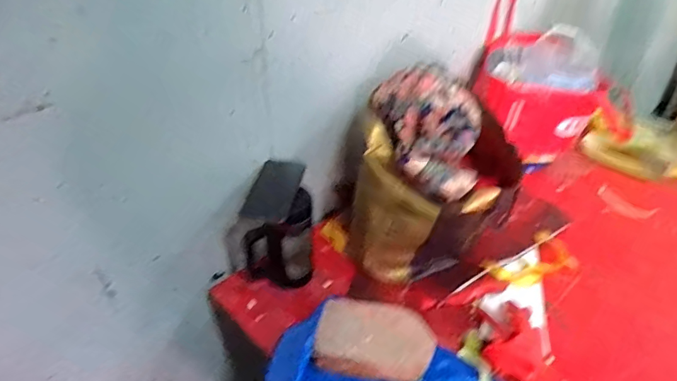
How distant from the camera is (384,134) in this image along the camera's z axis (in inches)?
32.51

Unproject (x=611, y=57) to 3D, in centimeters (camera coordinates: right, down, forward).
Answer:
(128.1, -62.6, 219.6)

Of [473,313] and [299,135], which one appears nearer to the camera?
[473,313]

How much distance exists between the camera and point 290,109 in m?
0.877

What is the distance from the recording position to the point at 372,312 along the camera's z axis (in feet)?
2.488

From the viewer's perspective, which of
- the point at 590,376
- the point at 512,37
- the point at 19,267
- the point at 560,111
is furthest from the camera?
the point at 512,37

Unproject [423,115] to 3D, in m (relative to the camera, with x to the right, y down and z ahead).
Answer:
(0.139, -0.124, 0.769)

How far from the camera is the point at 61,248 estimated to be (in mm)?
644

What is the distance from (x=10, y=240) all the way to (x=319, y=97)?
1.795ft

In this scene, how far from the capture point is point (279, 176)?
0.815 metres

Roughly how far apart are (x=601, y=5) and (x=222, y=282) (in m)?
1.640

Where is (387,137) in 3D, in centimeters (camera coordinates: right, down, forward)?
(8.7, -9.3, 82.8)

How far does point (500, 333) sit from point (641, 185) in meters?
0.676

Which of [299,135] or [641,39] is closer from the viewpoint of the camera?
[299,135]

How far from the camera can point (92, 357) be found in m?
0.782

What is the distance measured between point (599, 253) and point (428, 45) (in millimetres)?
567

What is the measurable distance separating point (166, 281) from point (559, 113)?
3.077 feet

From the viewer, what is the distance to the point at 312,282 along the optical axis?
90.6 centimetres

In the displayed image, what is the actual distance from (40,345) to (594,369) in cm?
86.7

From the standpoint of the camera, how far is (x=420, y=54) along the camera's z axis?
1.027 m

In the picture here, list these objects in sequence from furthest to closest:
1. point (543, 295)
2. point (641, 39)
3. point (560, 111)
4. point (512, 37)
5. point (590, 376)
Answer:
point (641, 39)
point (512, 37)
point (560, 111)
point (543, 295)
point (590, 376)

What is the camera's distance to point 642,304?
85.5 cm

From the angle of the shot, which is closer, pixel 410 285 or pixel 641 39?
pixel 410 285
